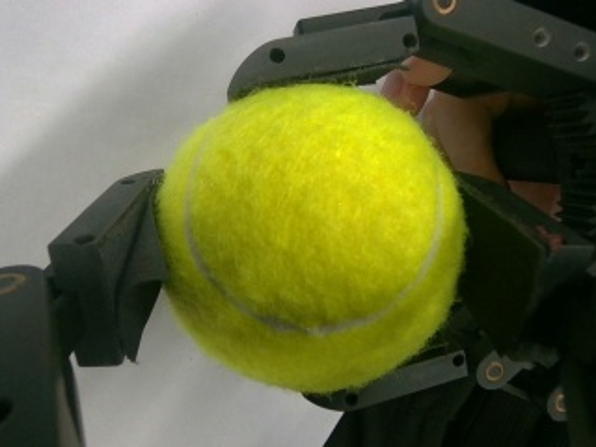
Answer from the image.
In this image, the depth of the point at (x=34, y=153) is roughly 13.2 cm.
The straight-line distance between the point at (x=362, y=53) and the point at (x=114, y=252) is 6.8 cm.
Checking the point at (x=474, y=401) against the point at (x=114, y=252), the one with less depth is the point at (x=114, y=252).
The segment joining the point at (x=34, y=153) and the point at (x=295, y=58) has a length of 9.9 cm.
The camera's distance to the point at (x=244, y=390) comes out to 17.6 cm.
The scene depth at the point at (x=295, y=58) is 8.7 cm.
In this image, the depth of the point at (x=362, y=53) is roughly 9.3 cm.
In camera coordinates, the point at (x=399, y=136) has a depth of 7.9 cm.
